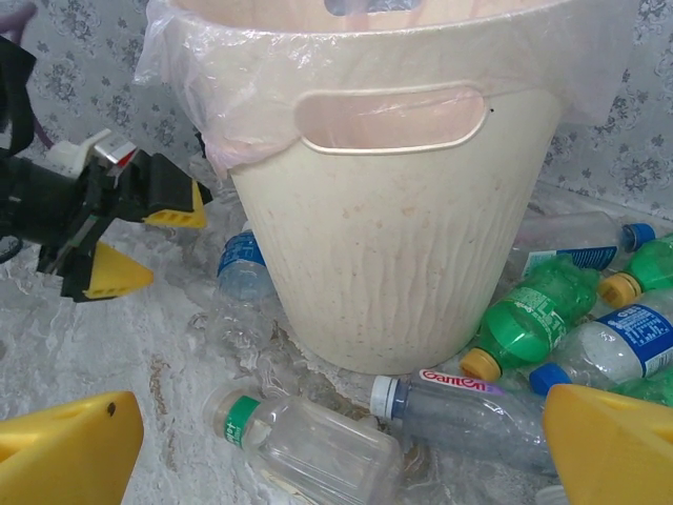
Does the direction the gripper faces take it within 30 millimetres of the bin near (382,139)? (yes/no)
no

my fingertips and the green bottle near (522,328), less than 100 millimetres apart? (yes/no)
no

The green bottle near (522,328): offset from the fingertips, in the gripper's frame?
It's 154 millimetres to the right, 132 millimetres down and 214 millimetres forward.

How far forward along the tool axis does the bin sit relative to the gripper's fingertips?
Around 134 millimetres to go.

